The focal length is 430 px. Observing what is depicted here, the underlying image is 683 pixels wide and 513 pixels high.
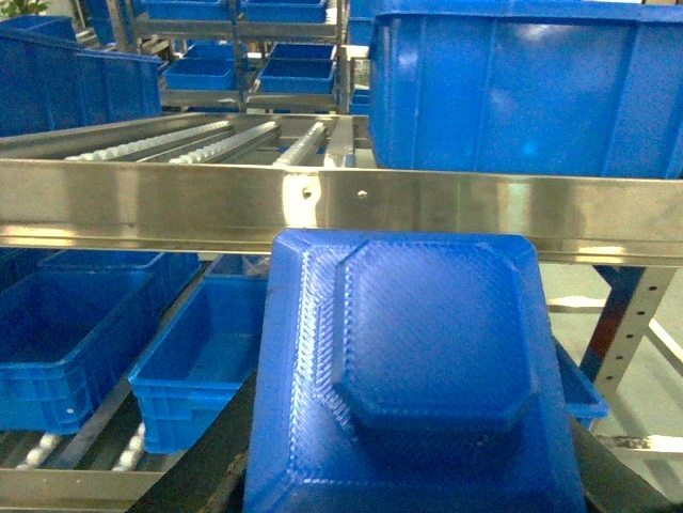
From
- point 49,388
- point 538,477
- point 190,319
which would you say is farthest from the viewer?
point 190,319

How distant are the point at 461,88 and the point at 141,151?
60.8 centimetres

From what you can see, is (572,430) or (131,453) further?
(131,453)

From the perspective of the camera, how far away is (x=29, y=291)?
41.87 inches

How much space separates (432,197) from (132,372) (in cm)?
59.3

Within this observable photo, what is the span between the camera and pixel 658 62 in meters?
0.400

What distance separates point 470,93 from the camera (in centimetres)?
41.4

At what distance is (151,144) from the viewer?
2.674ft

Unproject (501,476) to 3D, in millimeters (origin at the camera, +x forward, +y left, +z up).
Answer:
(59, -21, -29)

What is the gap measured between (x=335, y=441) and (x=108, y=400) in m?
0.980

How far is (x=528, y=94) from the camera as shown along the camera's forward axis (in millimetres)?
413

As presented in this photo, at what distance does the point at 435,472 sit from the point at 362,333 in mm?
22

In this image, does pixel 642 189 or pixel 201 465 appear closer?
pixel 201 465

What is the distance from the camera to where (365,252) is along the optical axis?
66 mm

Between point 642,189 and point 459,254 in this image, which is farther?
point 642,189

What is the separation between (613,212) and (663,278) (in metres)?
0.336

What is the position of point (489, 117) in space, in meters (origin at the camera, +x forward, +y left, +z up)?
(0.423, -0.135, 0.147)

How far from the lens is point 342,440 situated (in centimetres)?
6.0

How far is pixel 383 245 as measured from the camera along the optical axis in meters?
0.066

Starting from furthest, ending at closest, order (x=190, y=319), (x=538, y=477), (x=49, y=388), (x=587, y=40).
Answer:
(x=190, y=319) > (x=49, y=388) > (x=587, y=40) > (x=538, y=477)

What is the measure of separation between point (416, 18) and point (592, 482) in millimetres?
416

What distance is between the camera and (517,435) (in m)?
0.060

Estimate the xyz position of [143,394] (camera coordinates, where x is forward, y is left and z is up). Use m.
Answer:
(0.723, 0.348, -0.215)
